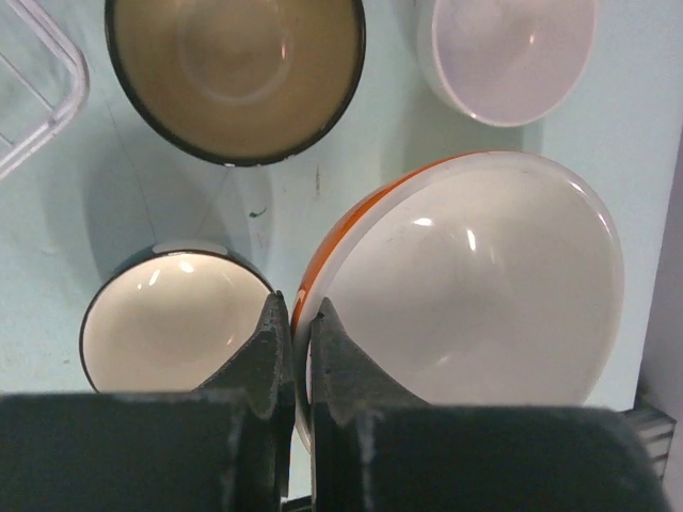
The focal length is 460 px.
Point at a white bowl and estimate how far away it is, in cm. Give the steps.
Position in the image: (505, 53)
Edge pixels: (421, 63), (586, 63)
Size in pixels = 586 − 421 = 165 px
Actual size ≈ 10.5 cm
Depth = focal length × actual size / size in pixels = 460 × 10.5 / 165 = 29.3 cm
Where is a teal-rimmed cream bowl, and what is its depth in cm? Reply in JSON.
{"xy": [160, 326], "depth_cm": 31.1}
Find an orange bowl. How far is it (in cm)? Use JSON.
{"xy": [482, 289], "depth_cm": 16.9}
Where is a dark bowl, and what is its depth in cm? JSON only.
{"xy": [234, 74], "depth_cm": 27.4}
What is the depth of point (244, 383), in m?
0.081
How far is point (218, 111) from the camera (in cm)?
26.6
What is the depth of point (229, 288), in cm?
30.3
